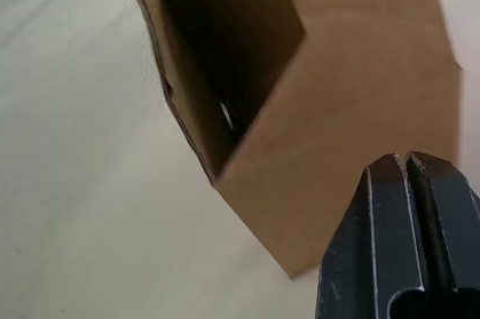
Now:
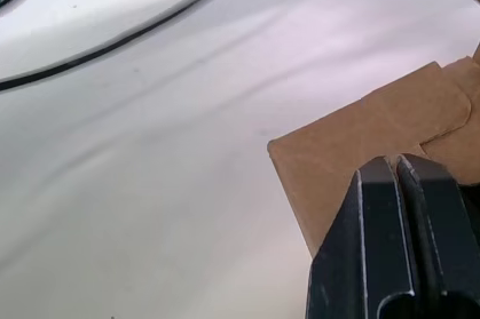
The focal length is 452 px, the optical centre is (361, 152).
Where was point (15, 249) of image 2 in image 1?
out of view
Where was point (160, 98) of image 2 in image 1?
out of view
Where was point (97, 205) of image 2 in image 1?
out of view
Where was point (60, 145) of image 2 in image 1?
out of view
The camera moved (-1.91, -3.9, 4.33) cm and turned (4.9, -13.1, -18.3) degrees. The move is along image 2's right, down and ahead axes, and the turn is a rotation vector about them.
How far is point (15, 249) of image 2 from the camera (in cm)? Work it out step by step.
In image 1: out of view, so can't triangulate
Depth by eye: about 19.7 cm
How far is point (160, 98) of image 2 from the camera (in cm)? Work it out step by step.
In image 1: out of view, so can't triangulate
Depth by eye: about 26.2 cm
